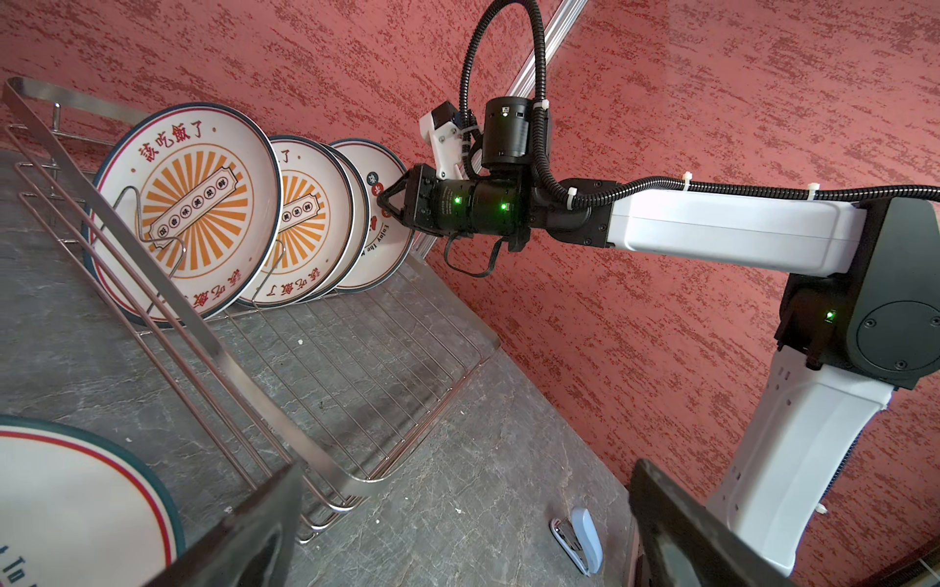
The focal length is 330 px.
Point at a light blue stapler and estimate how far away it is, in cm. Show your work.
Pixel: (580, 541)
Opposite edges: (565, 551), (597, 534)
Apparent size = √((597 − 565)² + (551 − 534)²) = 36 px
Actual size ≈ 4.4 cm
Depth = focal length × actual size ÷ apparent size = 330 × 4.4 ÷ 36 = 40.3 cm
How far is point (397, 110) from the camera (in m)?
0.634
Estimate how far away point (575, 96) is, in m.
0.758
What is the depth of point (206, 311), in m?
0.255
